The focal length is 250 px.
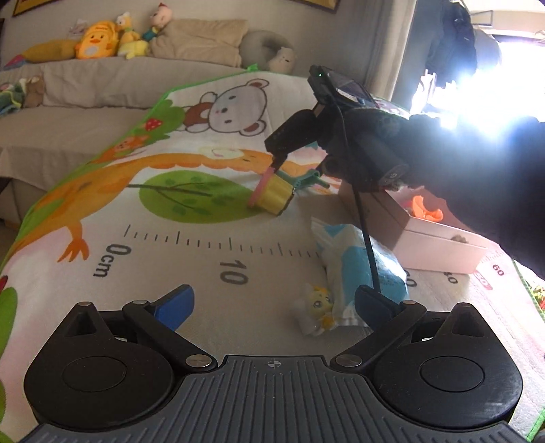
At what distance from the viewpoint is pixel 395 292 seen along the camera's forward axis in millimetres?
172

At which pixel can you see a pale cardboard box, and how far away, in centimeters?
[439,249], 27.4 centimeters

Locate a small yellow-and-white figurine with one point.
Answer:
(315,308)

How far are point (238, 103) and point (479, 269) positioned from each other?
0.713 metres

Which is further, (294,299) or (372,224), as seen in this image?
(372,224)

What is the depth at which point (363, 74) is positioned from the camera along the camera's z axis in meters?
0.906

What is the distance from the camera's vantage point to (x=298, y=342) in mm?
164

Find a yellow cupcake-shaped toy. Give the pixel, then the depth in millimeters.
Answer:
(271, 194), 292 millimeters

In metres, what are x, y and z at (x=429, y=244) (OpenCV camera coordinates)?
(0.188, 0.024, 0.268)

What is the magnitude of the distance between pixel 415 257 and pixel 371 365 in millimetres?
260

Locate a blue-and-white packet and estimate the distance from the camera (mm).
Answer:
[361, 262], 184 mm

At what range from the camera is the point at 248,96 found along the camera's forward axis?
66.4 cm

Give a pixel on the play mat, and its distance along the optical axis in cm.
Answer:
(191, 259), 20.6 cm

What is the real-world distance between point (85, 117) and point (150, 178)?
86.1cm

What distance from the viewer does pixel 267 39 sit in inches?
41.99

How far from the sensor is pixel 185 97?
0.696 metres

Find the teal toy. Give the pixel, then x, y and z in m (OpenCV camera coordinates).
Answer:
(305, 179), at (0.051, -0.074, 0.408)

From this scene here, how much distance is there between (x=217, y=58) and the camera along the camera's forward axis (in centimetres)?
100.9

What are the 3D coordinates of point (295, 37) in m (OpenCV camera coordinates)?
(0.121, -1.038, 1.132)

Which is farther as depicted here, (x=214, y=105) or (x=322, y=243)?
(x=214, y=105)

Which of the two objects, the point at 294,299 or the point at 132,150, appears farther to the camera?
the point at 132,150

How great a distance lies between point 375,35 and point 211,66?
0.756 m

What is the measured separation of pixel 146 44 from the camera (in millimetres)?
927
